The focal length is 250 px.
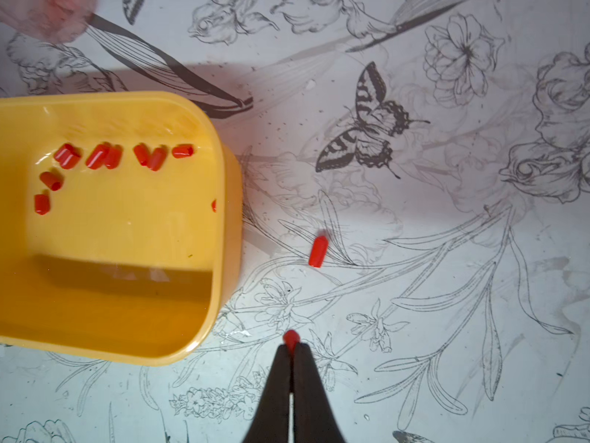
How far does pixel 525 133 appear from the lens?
0.602ft

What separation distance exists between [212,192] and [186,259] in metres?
0.061

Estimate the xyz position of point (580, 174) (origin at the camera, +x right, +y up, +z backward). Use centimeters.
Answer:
(20.4, 3.1, -17.9)

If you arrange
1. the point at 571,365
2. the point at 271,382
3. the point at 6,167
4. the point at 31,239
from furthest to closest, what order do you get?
the point at 31,239 > the point at 6,167 > the point at 571,365 > the point at 271,382

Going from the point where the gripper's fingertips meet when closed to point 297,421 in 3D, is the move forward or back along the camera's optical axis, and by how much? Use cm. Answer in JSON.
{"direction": "back", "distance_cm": 3.0}

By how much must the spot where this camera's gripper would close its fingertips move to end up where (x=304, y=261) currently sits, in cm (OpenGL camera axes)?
(0.8, 1.8, -11.3)

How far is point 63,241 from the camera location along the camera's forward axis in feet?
0.799

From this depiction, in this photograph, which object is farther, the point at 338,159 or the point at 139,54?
the point at 139,54

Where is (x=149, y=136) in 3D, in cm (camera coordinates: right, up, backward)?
(-13.1, 7.2, -22.2)

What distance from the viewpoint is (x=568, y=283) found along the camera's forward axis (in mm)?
180

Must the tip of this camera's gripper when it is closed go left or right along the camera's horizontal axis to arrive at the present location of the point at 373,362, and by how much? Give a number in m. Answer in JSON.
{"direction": "right", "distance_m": 0.063}

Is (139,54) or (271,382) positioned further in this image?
(139,54)

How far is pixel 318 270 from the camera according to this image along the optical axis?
0.208 m

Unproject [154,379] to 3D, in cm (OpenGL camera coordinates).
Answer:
(-13.1, -13.7, -23.3)

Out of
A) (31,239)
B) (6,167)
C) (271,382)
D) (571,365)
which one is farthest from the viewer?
(31,239)

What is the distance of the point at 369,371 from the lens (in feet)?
0.664

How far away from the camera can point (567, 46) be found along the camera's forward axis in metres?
0.180

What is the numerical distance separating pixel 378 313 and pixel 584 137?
0.188 meters

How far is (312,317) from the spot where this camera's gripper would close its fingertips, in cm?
11.7

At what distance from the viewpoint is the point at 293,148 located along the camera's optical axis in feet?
0.689

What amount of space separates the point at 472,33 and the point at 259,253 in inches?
9.13

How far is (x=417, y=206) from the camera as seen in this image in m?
0.195

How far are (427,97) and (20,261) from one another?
394 millimetres

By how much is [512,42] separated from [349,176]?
0.492 ft

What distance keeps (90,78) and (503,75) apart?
36.5 cm

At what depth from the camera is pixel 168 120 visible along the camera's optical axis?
0.195 metres

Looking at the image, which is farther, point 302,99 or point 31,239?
point 31,239
